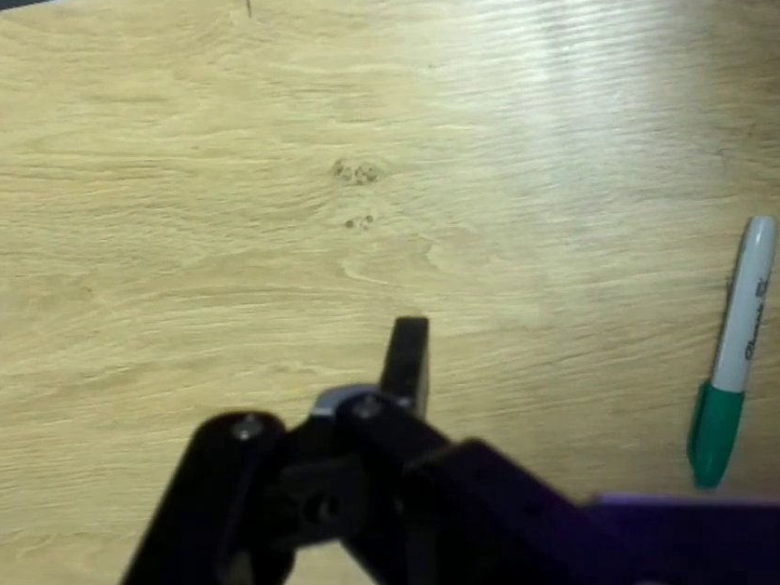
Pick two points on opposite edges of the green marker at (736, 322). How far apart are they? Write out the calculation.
Physical span ≈ 14.1 cm
Endpoints: (701, 490), (759, 217)
Apparent span = √((759 − 701)² + (490 − 217)²) = 279 px
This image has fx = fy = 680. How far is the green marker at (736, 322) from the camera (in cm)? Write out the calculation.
Depth = focal length × physical span / apparent span = 680 × 14.1 / 279 = 34.4 cm
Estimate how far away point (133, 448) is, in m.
0.398
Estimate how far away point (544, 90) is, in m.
0.343
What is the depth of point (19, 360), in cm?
40.3
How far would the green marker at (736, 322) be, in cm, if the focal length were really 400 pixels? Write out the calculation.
Depth = focal length × physical span / apparent span = 400 × 14.1 / 279 = 20.2 cm
